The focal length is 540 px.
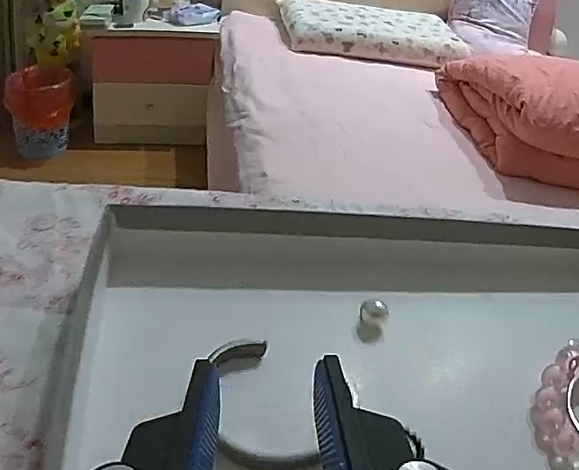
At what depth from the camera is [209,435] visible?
0.319ft

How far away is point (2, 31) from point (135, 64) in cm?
63.7

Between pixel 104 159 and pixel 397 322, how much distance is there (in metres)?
1.755

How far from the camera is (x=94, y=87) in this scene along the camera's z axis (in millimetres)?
1797

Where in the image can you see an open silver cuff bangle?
[260,441]

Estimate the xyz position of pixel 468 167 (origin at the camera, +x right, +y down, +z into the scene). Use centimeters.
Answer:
(41.2, -15.5, 118.2)

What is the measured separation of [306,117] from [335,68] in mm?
402

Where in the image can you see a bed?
(356, 110)

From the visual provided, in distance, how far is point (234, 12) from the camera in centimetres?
194.7

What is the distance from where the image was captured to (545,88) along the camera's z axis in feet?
3.669

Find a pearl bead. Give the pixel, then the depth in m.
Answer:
[373,315], 0.265 m

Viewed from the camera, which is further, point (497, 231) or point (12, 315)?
point (497, 231)

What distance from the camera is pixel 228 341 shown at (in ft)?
0.747

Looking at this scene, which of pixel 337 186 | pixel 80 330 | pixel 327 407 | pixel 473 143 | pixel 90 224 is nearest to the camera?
pixel 327 407

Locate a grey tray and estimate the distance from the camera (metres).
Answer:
[356, 232], 0.290 metres

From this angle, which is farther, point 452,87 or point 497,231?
point 452,87

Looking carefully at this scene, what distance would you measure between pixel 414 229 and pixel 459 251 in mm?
33

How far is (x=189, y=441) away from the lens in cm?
8.8

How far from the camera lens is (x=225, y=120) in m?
1.376

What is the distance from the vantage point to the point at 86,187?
33.4cm

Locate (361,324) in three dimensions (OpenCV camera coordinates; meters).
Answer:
(0.036, 0.044, 0.264)
